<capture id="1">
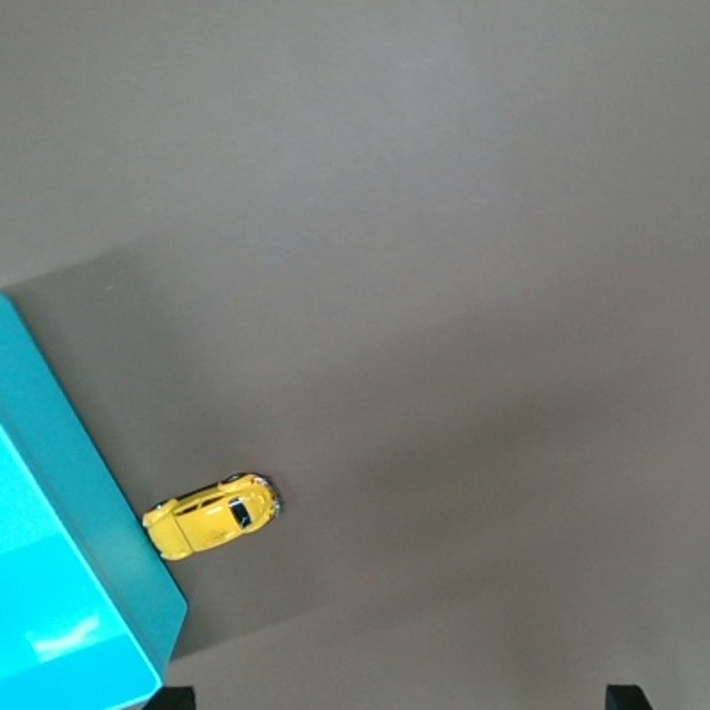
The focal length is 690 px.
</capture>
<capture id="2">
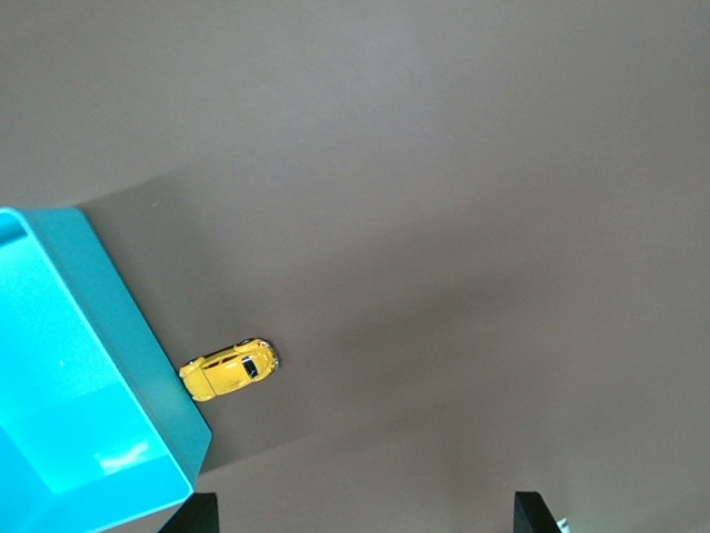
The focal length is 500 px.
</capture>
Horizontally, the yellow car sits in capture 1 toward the left.
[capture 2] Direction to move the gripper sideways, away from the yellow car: right.
